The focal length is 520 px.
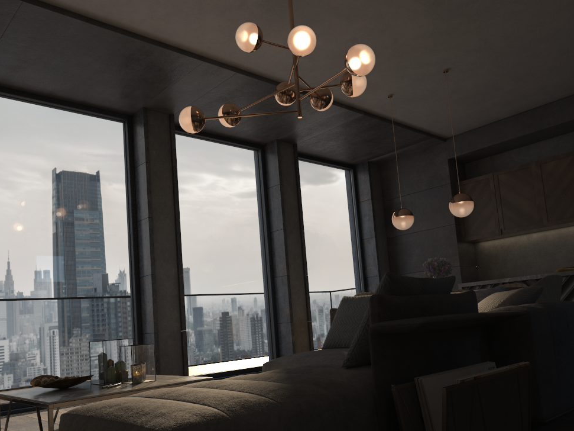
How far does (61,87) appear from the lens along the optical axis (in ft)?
16.9

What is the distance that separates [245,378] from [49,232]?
11.7 feet

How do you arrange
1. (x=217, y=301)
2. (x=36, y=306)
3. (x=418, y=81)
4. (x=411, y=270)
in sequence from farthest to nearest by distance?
(x=411, y=270), (x=217, y=301), (x=418, y=81), (x=36, y=306)

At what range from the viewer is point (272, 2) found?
165 inches

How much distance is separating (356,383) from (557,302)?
4.73 feet

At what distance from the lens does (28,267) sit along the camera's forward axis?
4834mm

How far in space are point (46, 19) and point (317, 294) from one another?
4.74 metres

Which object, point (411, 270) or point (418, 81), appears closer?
point (418, 81)

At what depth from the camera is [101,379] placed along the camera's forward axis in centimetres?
301

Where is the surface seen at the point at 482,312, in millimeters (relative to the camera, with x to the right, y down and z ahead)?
(826, 410, 2182)

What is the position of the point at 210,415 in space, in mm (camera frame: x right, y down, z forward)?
(-229, 599, 1519)

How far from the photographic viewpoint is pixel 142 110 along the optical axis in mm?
5710

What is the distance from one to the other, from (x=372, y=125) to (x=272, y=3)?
290 centimetres

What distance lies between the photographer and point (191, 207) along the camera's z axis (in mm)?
6226

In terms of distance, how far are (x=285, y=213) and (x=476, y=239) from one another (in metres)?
2.74

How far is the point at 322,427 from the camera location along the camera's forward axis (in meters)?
1.71

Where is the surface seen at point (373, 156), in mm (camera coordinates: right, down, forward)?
(1308, -892, 8057)

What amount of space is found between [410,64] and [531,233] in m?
3.23

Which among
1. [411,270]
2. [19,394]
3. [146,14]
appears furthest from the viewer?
[411,270]

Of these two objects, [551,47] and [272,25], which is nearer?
[272,25]

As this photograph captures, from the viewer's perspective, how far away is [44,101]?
526 cm

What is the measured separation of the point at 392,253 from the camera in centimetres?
819

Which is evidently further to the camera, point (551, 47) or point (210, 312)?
point (210, 312)
